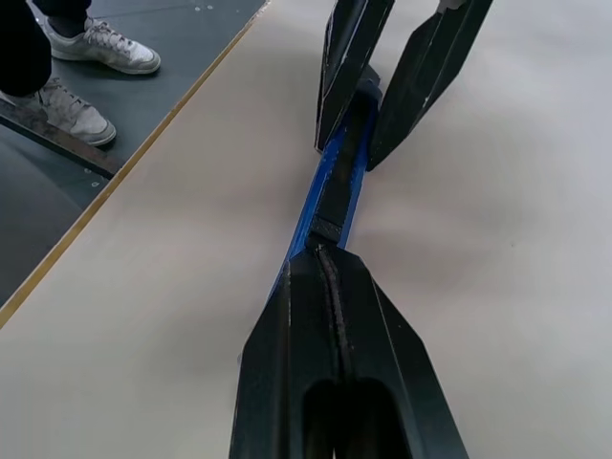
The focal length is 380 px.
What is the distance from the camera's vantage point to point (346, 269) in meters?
0.076

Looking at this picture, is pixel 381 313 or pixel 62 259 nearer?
pixel 381 313

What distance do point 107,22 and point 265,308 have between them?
1.212 meters

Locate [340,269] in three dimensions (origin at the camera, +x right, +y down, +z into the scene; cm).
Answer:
(0.8, 0.8, 7.5)

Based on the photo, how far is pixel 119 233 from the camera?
0.115 metres

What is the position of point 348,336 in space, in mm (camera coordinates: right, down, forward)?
(8, 17, 61)

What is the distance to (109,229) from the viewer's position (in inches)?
4.51

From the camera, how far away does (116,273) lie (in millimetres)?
109

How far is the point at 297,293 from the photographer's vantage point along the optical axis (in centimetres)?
6.9

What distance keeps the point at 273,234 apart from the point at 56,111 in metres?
0.979

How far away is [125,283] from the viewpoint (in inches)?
4.24

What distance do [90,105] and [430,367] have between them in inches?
41.69

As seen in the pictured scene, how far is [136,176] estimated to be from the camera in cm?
12.5

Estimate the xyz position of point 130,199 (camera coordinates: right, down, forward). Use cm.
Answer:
(-5.4, -0.9, 12.1)

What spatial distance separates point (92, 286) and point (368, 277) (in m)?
0.079

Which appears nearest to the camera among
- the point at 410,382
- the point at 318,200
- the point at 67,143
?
the point at 410,382

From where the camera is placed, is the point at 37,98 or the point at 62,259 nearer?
the point at 62,259

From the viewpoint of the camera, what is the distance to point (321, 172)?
0.117 m

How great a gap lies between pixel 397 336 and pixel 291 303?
0.063 ft

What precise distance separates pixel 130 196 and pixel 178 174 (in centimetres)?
1.7

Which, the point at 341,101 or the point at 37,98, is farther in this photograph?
the point at 37,98

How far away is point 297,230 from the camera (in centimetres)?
10.7

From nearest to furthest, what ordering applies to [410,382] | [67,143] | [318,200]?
1. [410,382]
2. [318,200]
3. [67,143]
